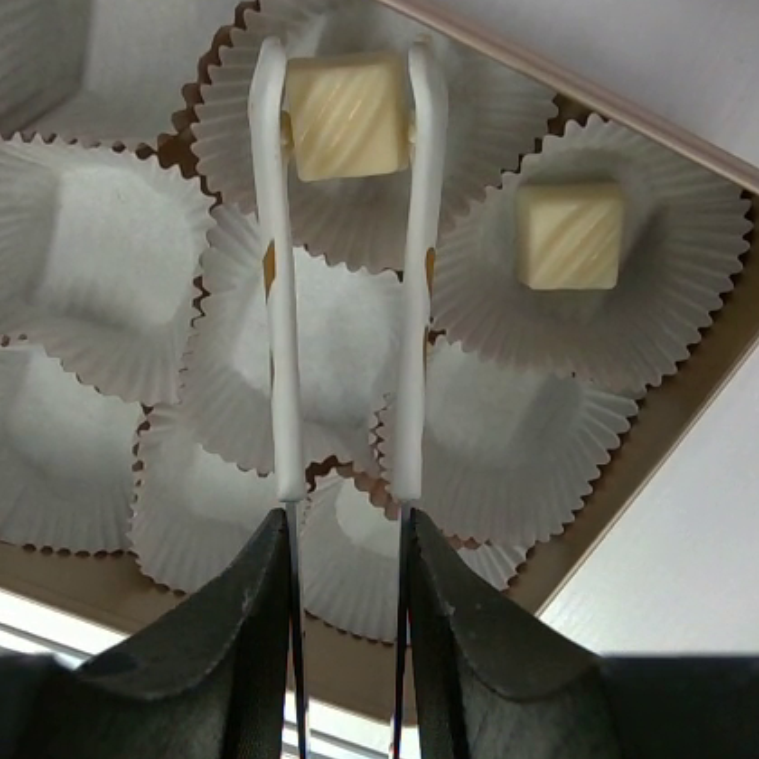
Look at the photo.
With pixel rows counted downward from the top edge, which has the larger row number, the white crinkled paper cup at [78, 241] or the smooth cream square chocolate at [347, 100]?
the white crinkled paper cup
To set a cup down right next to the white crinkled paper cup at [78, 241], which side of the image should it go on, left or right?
left
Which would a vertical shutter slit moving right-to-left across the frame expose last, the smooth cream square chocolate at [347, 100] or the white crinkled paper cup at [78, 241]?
the white crinkled paper cup
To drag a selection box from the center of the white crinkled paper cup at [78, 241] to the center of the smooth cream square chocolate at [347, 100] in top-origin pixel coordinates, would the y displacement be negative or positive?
negative
